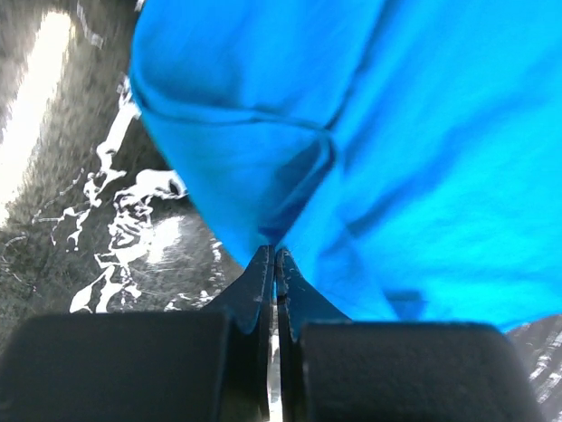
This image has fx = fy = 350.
What's the range from the camera to the surface at [310, 167] in millimeters?
Answer: The photo places the surface at [310, 167] at a depth of 164 mm.
Checking: how far is the surface at [231, 276] from my camera right now in millimeters?
Answer: The surface at [231, 276] lies at roughly 187 mm from the camera.
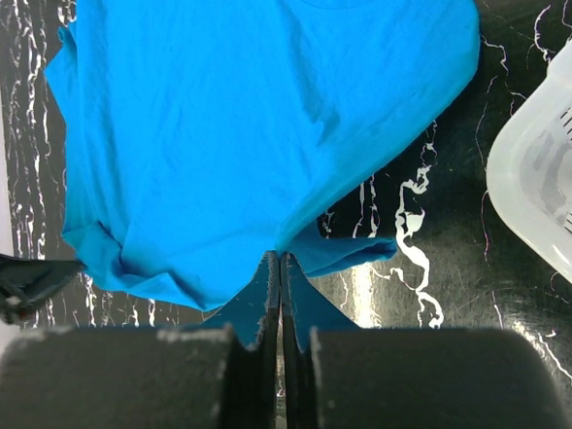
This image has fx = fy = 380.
What's the range from the camera to the surface at [338, 48] in millimeters?
Answer: The photo places the surface at [338, 48] at a depth of 323 mm.
Checking: how far is the surface at [250, 98] from my camera right now in millimeters?
Answer: The surface at [250, 98] lies at roughly 375 mm from the camera.
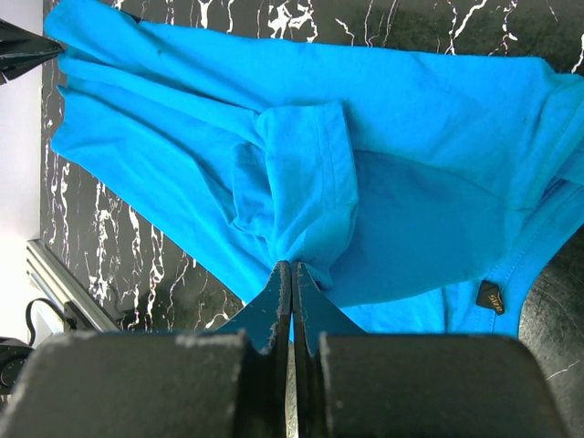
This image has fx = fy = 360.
What's the range from the camera to the surface at [218, 79] in millimeters?
Answer: The photo places the surface at [218, 79] at a depth of 317 mm.
Checking: how far is the surface at [77, 179] from my camera right now in millimeters?
Answer: The surface at [77, 179] lies at roughly 548 mm from the camera.
